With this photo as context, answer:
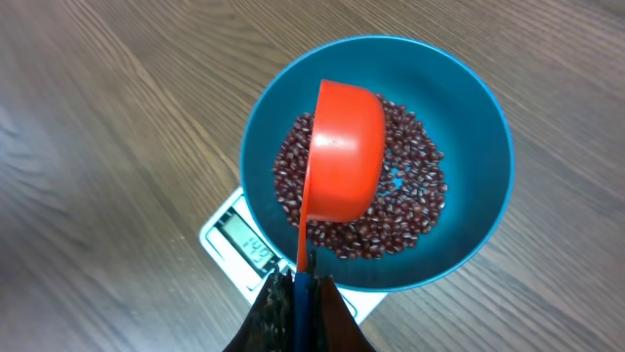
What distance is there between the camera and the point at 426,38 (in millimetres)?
330

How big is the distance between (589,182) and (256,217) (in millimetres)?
284

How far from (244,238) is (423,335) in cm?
17.0

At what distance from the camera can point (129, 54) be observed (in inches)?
15.02

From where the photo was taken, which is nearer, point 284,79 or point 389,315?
point 284,79

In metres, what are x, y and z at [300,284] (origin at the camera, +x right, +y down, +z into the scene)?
(-0.002, 0.029, 0.083)

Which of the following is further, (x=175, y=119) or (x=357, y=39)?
(x=175, y=119)

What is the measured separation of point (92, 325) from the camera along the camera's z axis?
298 millimetres

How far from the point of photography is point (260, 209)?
21.1 centimetres

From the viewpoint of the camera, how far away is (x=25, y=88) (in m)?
0.391

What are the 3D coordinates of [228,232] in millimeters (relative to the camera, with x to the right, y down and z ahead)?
(-74, 52, 287)

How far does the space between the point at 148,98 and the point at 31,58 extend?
190 millimetres

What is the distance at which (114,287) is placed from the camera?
30.5cm

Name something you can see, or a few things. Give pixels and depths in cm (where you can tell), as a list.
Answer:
- orange-red scoop [344,157]
- blue bowl [476,132]: 21.3 cm

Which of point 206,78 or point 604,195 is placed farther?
point 206,78

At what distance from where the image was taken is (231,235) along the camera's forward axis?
28.5 cm

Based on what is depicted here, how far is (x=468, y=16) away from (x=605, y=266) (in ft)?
0.859

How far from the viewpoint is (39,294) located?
0.314 meters
